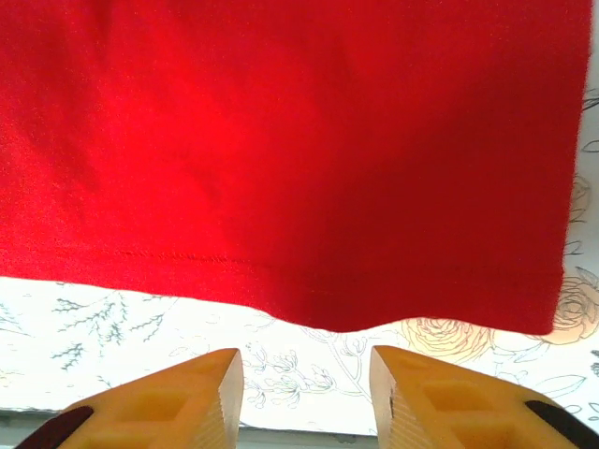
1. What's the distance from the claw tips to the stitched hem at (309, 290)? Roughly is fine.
2 in
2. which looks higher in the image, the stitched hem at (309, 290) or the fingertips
the stitched hem at (309, 290)
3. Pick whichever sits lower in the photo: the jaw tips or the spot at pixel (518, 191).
the jaw tips
